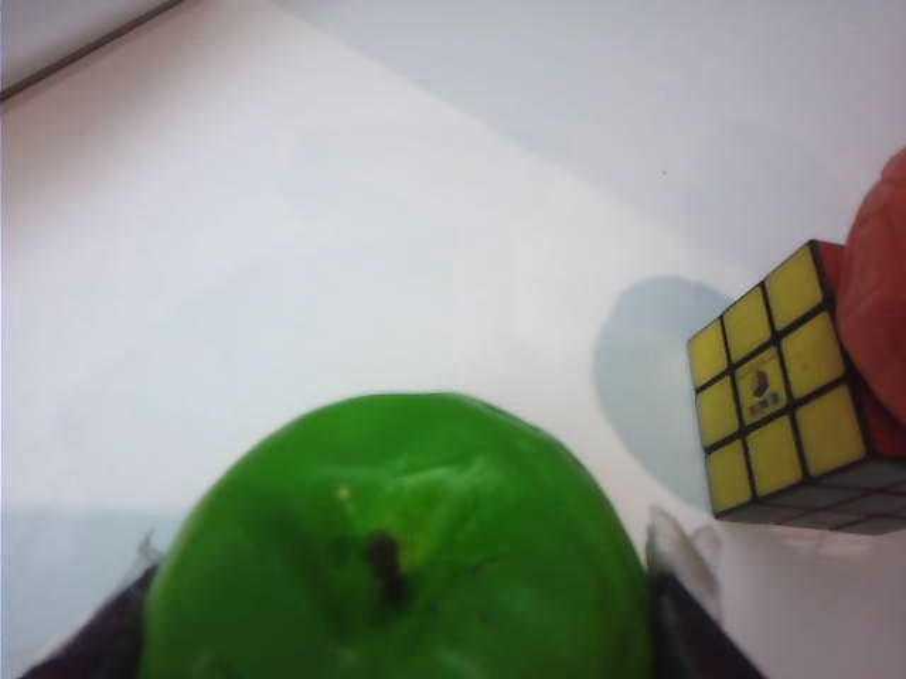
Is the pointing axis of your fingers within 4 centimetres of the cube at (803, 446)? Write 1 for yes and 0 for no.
0
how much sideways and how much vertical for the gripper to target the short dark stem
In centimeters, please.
0.2 centimetres left and 1.1 centimetres up, roughly.
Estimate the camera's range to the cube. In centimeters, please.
About 14.6 centimetres from the camera.
